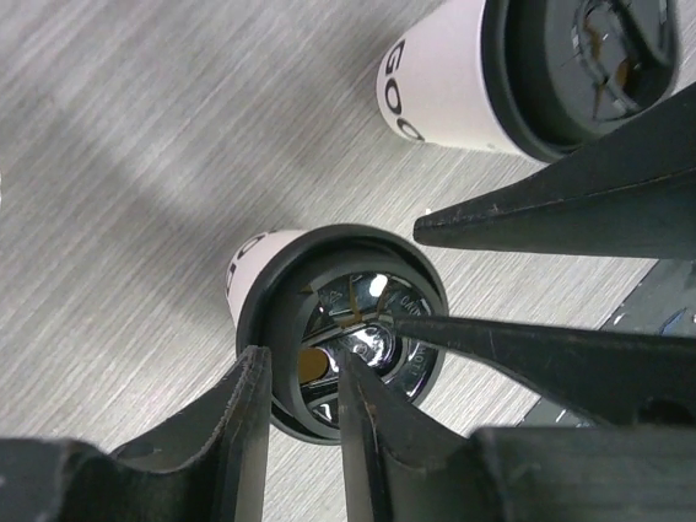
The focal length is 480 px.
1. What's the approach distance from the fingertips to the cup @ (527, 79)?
Approximately 3.4in.
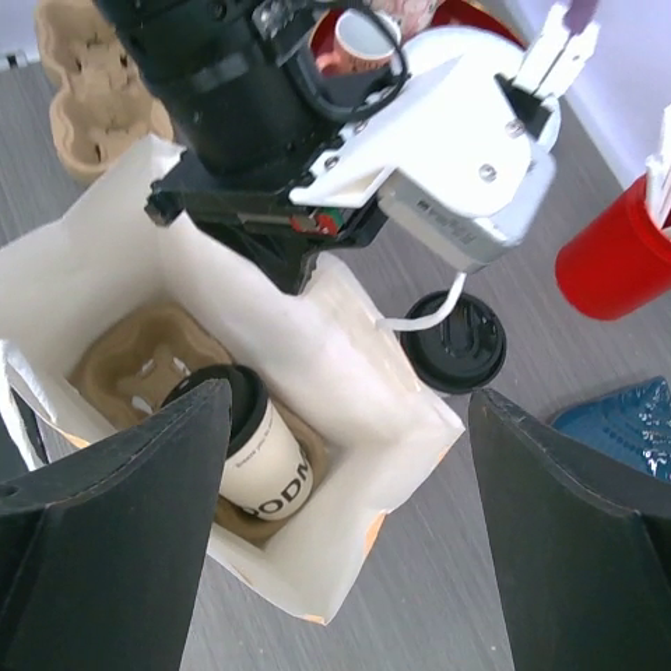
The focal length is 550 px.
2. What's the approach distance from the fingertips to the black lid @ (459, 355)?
Approximately 7.3in.
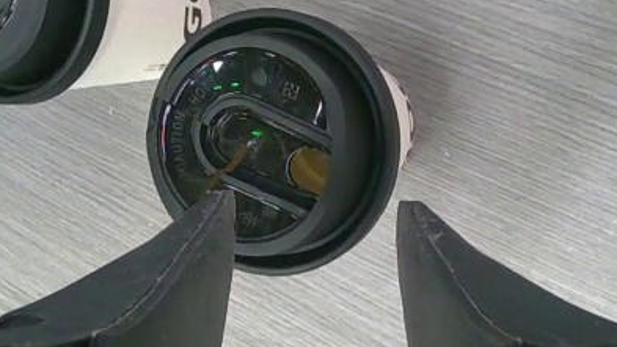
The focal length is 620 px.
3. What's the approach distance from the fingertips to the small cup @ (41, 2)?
Approximately 3.7in.
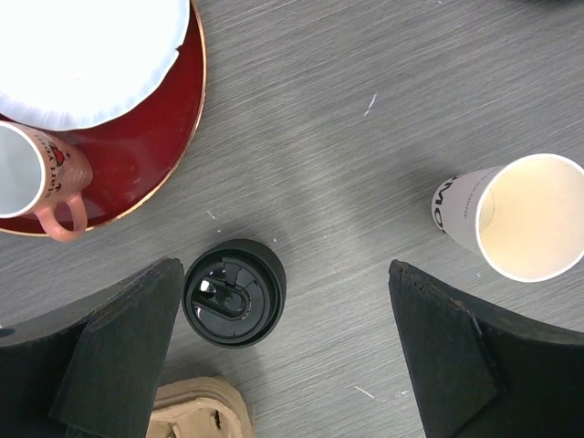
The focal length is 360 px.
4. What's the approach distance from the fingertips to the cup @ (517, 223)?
Approximately 4.1in.
